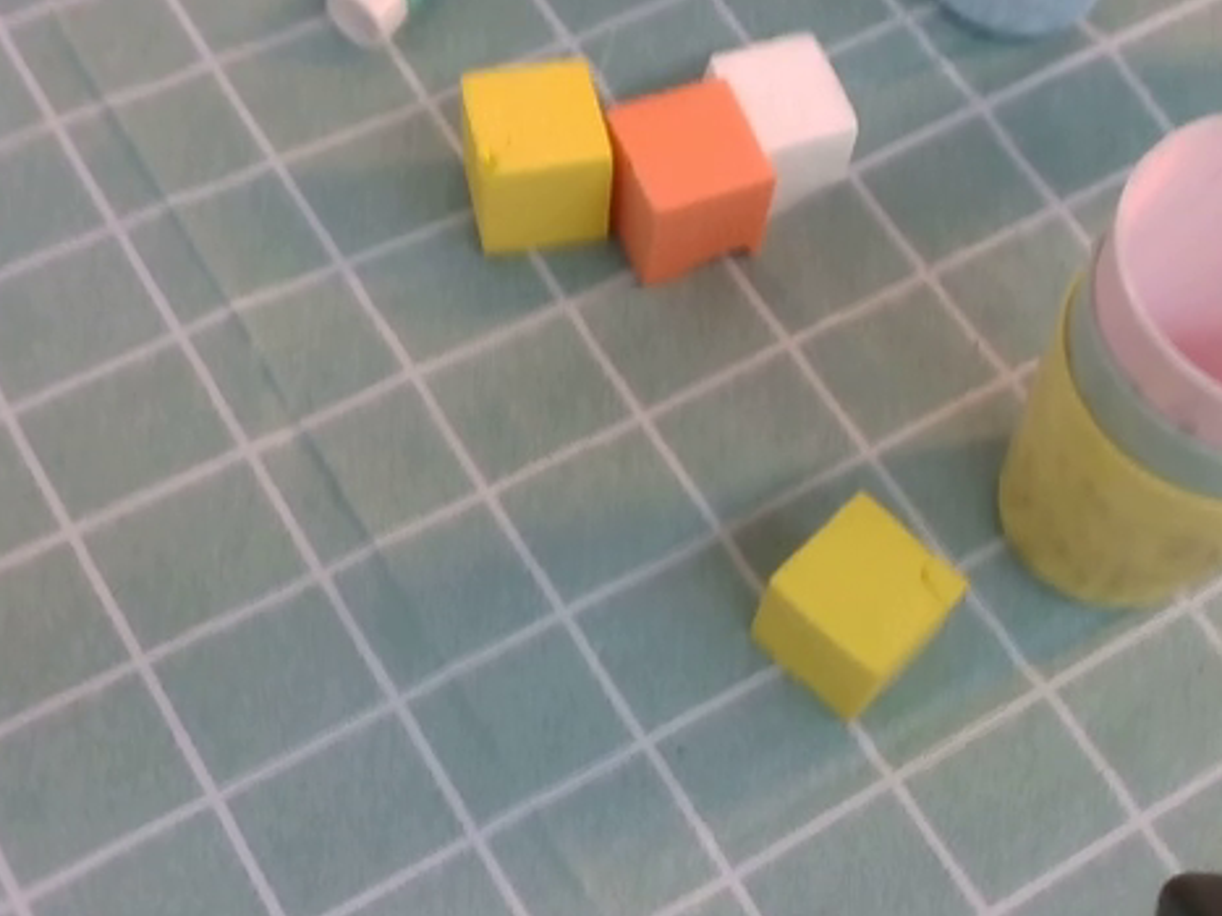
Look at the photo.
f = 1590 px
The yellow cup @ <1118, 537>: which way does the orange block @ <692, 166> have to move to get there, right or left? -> Right
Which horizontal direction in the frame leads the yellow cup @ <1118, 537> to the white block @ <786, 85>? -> Left
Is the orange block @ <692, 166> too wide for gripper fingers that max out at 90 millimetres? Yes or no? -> No
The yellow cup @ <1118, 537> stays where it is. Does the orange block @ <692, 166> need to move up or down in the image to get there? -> Down
